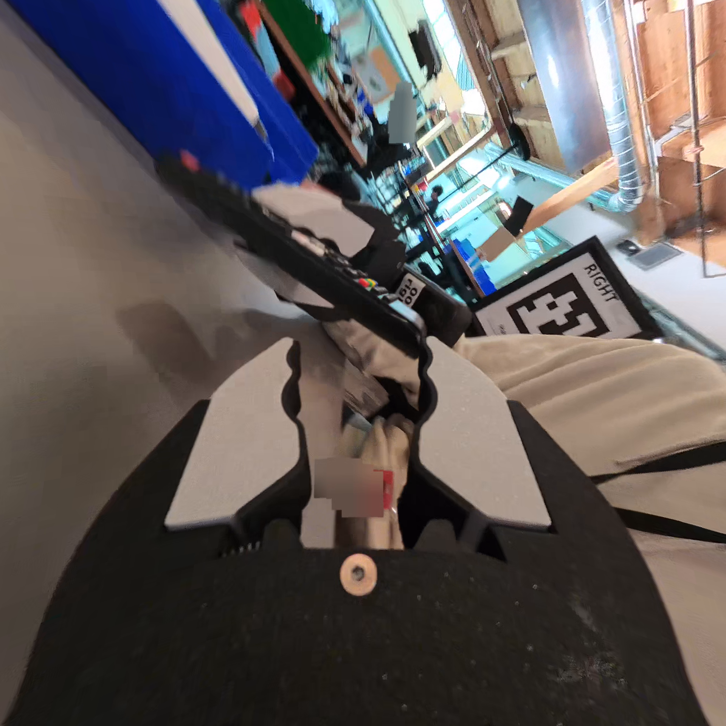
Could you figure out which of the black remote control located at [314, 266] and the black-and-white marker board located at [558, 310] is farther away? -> The black-and-white marker board
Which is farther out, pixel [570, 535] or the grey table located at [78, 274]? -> The grey table located at [78, 274]
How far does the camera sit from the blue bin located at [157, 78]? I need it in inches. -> 10.2 inches
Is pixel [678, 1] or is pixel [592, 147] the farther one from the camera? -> Pixel [592, 147]
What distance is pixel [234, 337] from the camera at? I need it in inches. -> 10.8 inches
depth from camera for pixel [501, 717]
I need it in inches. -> 1.4 inches
